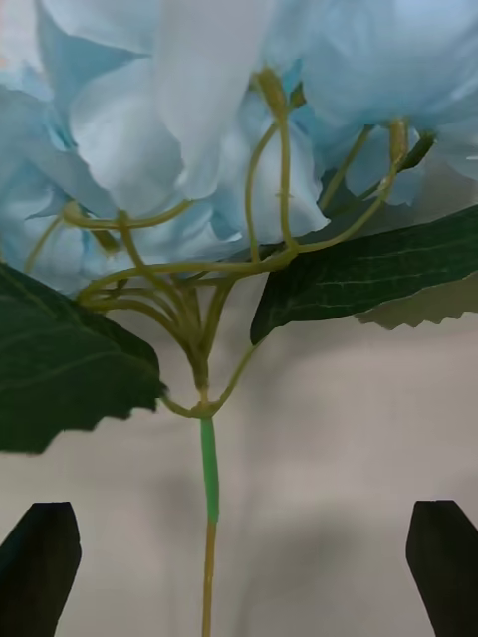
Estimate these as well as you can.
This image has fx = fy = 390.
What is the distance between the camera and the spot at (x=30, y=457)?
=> The depth is 14.2 cm.
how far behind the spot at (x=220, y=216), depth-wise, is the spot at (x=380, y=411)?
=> The gap is 4.7 cm.
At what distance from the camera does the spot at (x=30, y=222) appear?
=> Estimated at 9.6 cm.
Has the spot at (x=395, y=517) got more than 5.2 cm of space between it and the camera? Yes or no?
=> Yes
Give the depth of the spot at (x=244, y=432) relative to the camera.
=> Maybe 13.2 cm.
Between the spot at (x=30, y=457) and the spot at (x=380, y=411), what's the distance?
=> Straight line: 12.5 cm.
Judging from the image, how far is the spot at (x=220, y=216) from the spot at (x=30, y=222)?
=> The distance is about 5.1 cm.
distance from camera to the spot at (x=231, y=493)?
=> Approximately 13.5 cm.
